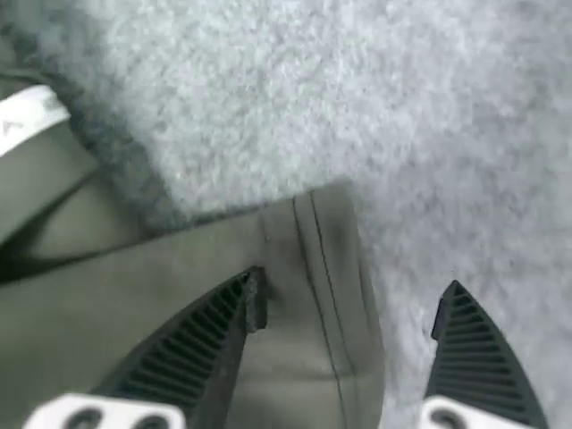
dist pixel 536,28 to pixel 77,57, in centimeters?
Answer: About 14.2 centimeters, straight-line.
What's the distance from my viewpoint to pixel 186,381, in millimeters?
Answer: Estimated at 87 millimeters.
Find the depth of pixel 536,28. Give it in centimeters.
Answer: Roughly 12.4 centimeters.
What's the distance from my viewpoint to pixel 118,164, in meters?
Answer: Approximately 0.141 meters.
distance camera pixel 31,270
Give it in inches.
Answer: Approximately 5.3 inches.
